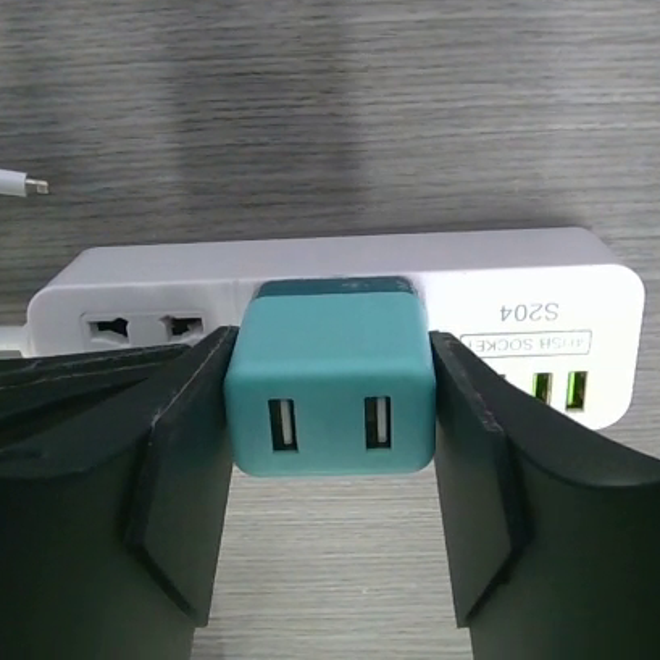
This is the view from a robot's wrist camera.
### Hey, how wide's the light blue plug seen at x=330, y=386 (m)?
0.039 meters

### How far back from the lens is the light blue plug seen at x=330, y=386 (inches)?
4.6 inches

